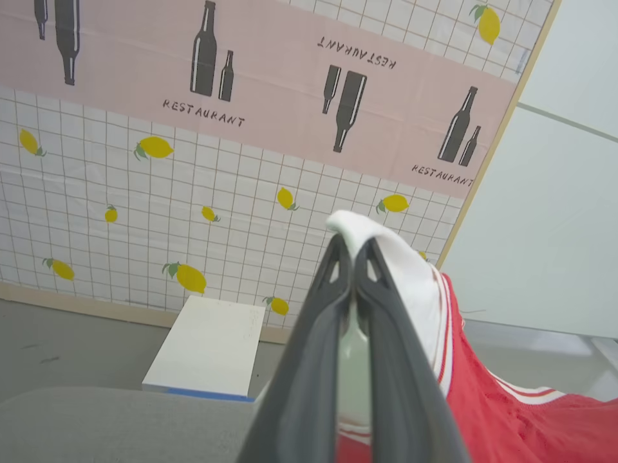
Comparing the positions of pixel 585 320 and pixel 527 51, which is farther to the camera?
pixel 585 320

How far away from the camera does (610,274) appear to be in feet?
3.835

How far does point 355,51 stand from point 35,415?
807 mm

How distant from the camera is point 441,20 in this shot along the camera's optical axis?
2.055 feet

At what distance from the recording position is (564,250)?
1113 millimetres

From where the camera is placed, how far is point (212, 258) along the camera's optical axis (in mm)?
901

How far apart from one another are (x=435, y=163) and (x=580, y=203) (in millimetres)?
706

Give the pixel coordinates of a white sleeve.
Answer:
(409, 276)

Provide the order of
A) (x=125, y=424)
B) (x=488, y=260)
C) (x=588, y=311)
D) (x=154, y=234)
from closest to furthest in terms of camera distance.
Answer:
(x=125, y=424)
(x=154, y=234)
(x=488, y=260)
(x=588, y=311)

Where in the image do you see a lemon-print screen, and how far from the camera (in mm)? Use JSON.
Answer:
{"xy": [123, 179], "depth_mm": 794}

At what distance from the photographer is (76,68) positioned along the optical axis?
2.214ft

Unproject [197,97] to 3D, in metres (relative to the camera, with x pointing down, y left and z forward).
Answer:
(-0.297, 0.244, 0.702)

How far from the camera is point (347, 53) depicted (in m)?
0.658

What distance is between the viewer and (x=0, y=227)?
861 mm

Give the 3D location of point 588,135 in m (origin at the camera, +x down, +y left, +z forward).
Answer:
(-0.315, -0.913, 0.908)

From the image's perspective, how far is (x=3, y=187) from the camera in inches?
31.72

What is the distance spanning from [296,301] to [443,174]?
562 mm

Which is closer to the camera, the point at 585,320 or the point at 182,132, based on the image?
the point at 182,132

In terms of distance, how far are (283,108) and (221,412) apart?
598mm

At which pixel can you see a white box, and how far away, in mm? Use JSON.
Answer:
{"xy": [207, 348], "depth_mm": 820}
